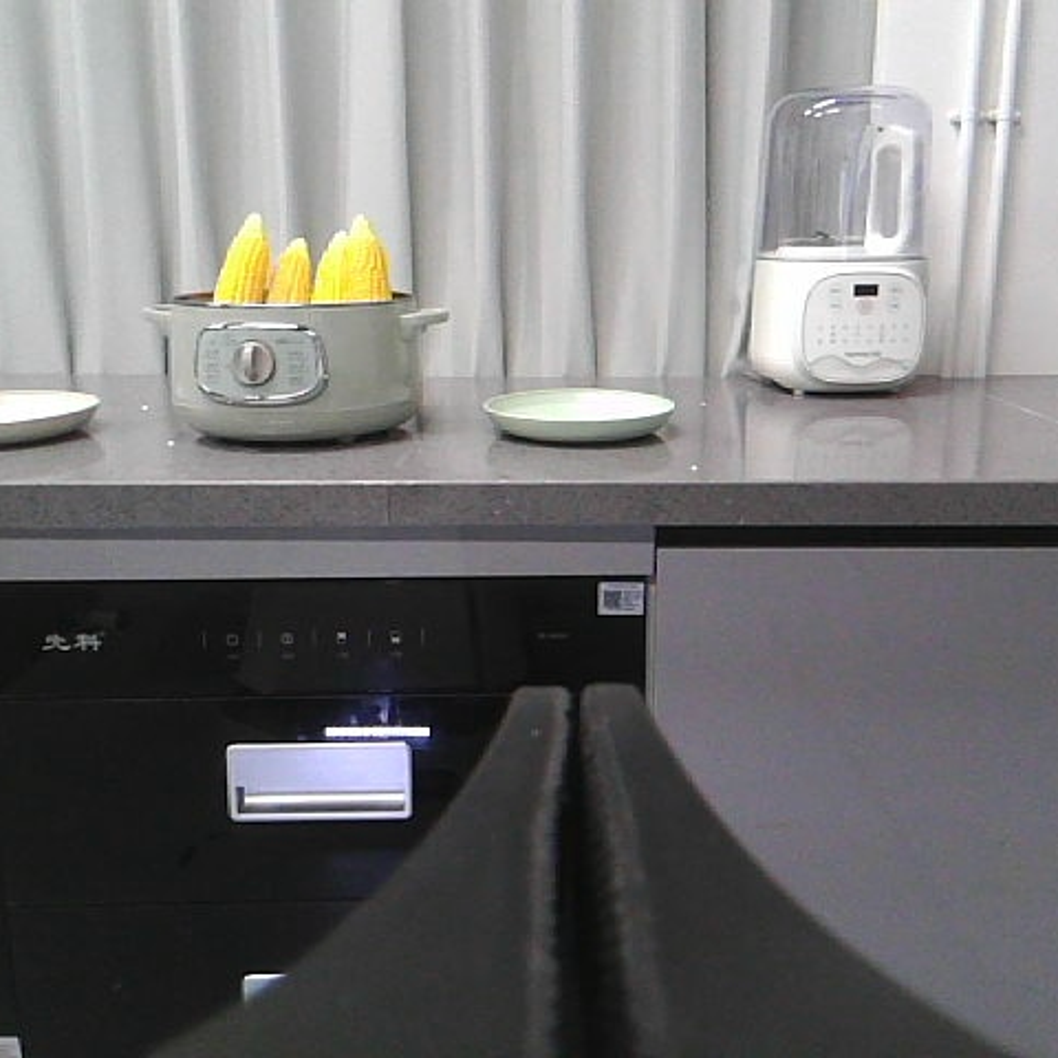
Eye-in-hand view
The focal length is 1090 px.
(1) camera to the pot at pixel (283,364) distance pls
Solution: About 94.9 cm
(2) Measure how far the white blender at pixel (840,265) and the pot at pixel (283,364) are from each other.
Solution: About 68.4 cm
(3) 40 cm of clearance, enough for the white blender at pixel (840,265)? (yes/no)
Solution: Yes
